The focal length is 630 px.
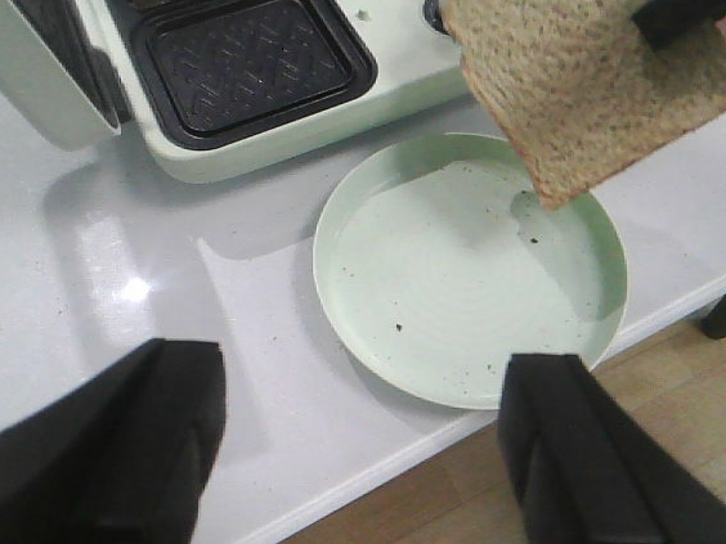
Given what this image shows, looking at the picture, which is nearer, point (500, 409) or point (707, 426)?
point (500, 409)

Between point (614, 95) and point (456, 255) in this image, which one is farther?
point (456, 255)

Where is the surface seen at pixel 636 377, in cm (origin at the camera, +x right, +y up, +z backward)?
(52.2, -20.1, -121.5)

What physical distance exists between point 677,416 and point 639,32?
1.070 metres

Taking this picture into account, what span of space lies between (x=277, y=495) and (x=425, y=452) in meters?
0.080

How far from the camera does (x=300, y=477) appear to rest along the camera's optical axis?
33.5 cm

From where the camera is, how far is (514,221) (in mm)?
401

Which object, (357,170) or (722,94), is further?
(357,170)

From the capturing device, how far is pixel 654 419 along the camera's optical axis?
1.172 metres

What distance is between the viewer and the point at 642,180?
42.3 cm

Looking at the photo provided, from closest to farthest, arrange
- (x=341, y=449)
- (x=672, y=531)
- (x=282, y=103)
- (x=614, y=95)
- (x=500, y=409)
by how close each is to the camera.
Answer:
1. (x=672, y=531)
2. (x=500, y=409)
3. (x=614, y=95)
4. (x=341, y=449)
5. (x=282, y=103)

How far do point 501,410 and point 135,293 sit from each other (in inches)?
12.34

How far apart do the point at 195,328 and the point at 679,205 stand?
31.8 centimetres

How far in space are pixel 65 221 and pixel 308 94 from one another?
17.4 cm

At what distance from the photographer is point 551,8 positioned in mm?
298

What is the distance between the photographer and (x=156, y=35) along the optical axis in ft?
1.320

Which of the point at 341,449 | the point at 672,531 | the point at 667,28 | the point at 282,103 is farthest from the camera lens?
the point at 282,103

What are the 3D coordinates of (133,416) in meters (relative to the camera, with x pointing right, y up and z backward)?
(-0.033, -0.020, -0.092)

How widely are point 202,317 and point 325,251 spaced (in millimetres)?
82

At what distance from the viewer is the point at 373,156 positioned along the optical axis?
0.402 metres

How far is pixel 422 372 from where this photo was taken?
354 mm

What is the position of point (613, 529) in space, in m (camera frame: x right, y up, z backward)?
(0.028, -0.029, -0.072)

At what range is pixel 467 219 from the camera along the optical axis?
0.401 metres
